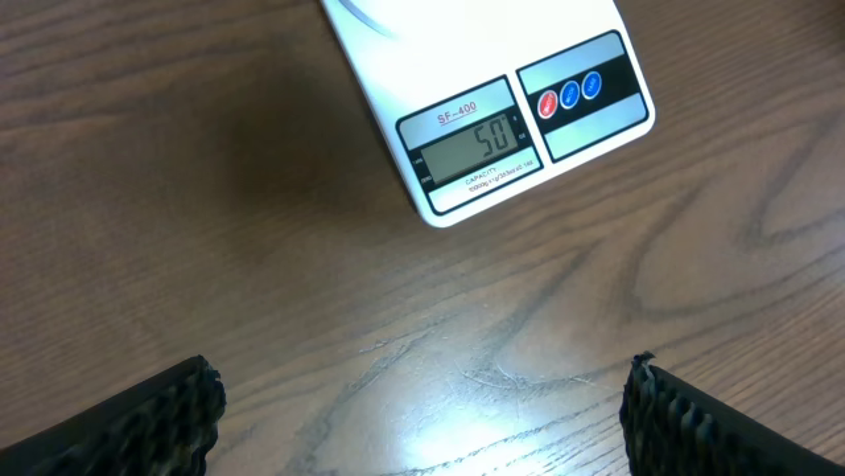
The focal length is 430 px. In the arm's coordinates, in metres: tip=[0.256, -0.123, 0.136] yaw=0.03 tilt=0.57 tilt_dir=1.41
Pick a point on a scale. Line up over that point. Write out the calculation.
Scale: pixel (503, 81)
Going straight down, the gripper lands at: (393, 325)
Error right in the image ≈ 0.056 m
Error up in the image ≈ 0.132 m
Image right, in the arm's axes = (cos(yaw), sin(yaw)) = (cos(0.03), sin(0.03)) = (1.000, 0.030)
Image up, in the arm's axes = (-sin(yaw), cos(yaw)) = (-0.030, 1.000)
Move = error right × image right + error up × image up = 0.056 × (1.000, 0.030) + 0.132 × (-0.030, 1.000) = (0.052, 0.134) m
Goal = tip + move = (0.256, -0.123) + (0.052, 0.134) = (0.308, 0.011) m
Distance to move = √(0.052² + 0.134²) = 0.144 m
Lined up before moving (within 0.02 m)? 0.144 ≥ 0.02, so no
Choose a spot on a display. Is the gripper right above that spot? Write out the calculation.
Display: pixel (482, 143)
Going straight down, the gripper lands at: (393, 325)
Error right in the image ≈ 0.045 m
Error up in the image ≈ 0.098 m
Image right, in the arm's axes = (cos(yaw), sin(yaw)) = (cos(0.03), sin(0.03)) = (1.000, 0.030)
Image up, in the arm's axes = (-sin(yaw), cos(yaw)) = (-0.030, 1.000)
Move = error right × image right + error up × image up = 0.045 × (1.000, 0.030) + 0.098 × (-0.030, 1.000) = (0.042, 0.099) m
Goal = tip + move = (0.256, -0.123) + (0.042, 0.099) = (0.298, -0.024) m
Distance to move = √(0.042² + 0.099²) = 0.108 m
Lined up (within 0.02 m)? 0.108 ≥ 0.02, so no
